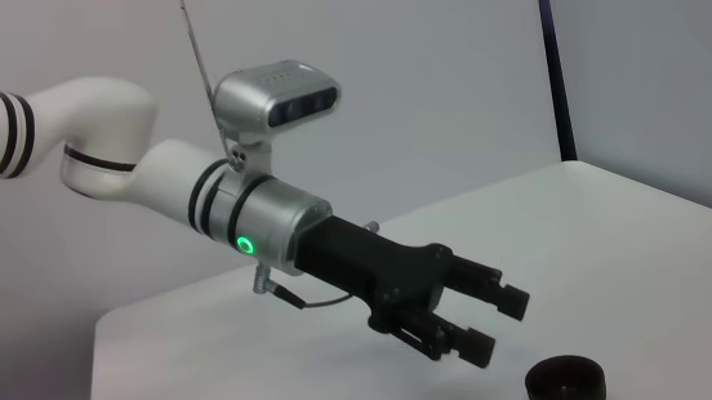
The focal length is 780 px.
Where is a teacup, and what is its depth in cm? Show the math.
Pixel: (566, 390)
Endpoints: (528, 392), (605, 392)
Size in pixels = 605 - 528 = 77 px
Actual size: about 4.8 cm
Depth = focal length * actual size / size in pixels = 780 * 4.8 / 77 = 48.6 cm
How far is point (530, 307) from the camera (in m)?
0.66
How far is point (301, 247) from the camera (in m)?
0.52
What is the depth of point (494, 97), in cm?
94.9
